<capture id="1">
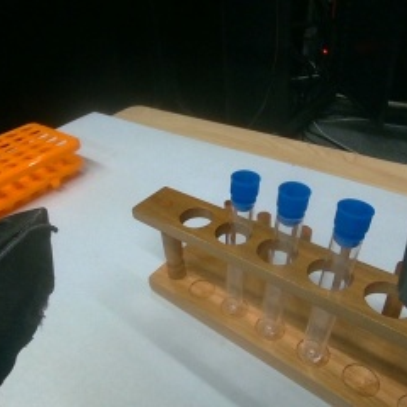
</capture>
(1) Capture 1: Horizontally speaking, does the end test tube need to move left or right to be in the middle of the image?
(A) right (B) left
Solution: B
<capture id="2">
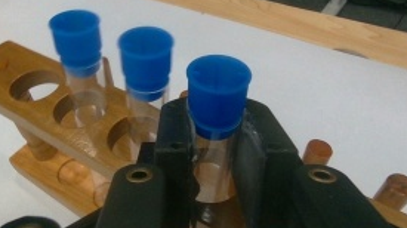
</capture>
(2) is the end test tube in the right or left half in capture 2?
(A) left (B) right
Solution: A
